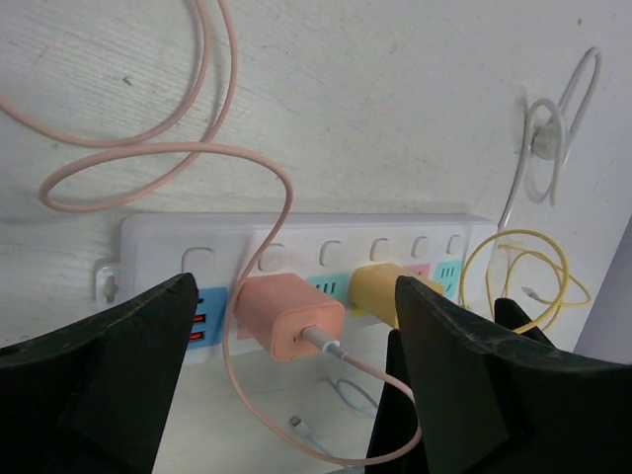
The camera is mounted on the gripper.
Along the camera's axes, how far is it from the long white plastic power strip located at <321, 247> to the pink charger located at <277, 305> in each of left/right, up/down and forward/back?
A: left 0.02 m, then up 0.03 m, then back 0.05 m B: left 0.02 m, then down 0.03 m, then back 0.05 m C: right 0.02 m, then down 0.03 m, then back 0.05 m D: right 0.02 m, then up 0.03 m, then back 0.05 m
B

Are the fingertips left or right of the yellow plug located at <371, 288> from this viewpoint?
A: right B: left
B

